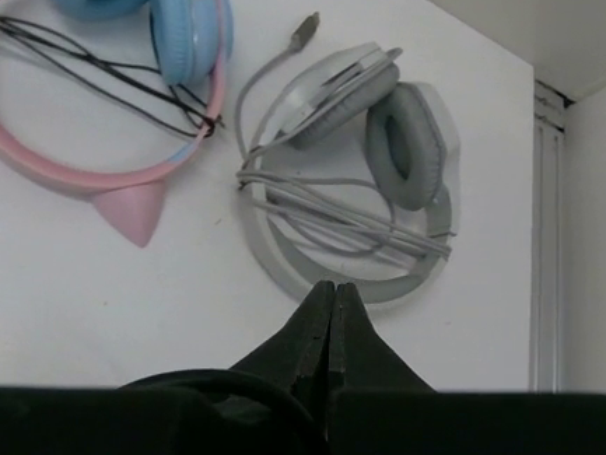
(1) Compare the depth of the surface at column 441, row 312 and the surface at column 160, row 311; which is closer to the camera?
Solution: The surface at column 160, row 311 is the nearer one.
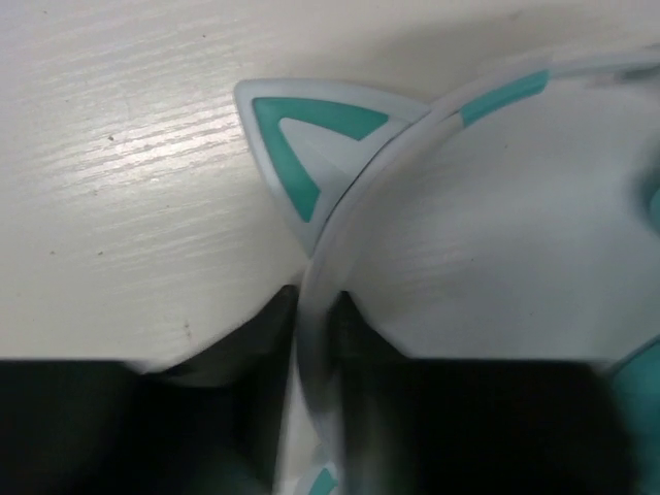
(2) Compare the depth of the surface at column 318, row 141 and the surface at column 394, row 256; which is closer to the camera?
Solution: The surface at column 318, row 141 is the nearer one.
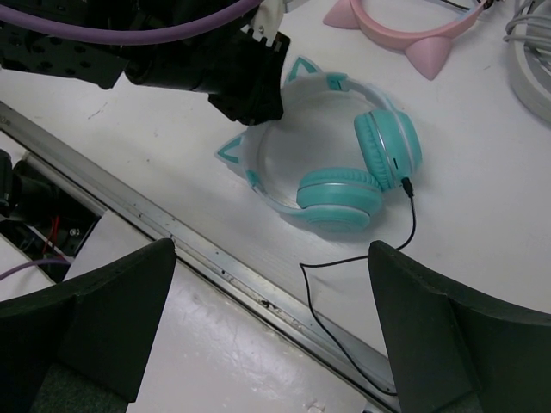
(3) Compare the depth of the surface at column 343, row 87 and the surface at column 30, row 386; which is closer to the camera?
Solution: The surface at column 30, row 386 is the nearer one.
